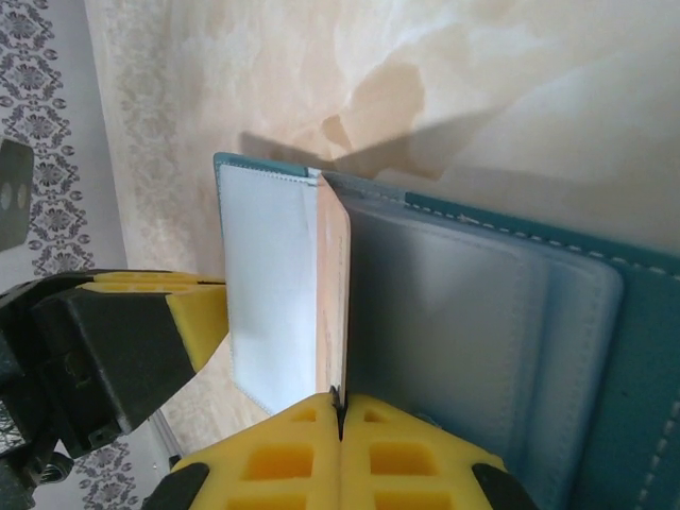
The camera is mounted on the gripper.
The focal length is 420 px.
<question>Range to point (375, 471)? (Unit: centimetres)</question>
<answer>7.1 cm.</answer>
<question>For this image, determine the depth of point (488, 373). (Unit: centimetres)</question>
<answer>7.9 cm.</answer>
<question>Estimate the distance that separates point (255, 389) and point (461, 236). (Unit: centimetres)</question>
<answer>12.2 cm.</answer>
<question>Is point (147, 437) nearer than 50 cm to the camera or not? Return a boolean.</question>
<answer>False</answer>
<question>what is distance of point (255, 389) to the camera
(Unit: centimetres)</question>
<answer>17.0 cm.</answer>
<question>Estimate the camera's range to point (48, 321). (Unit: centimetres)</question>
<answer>15.3 cm.</answer>
